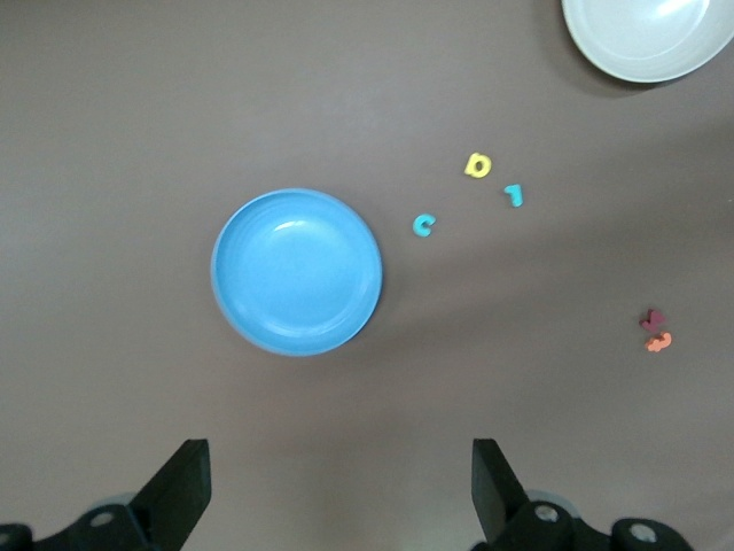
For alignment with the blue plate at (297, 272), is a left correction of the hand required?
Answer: Yes
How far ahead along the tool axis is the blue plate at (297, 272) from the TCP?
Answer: 14.9 in
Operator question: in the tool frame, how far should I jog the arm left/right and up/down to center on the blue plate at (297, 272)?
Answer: 3.1 in to the left; 1.5 in up
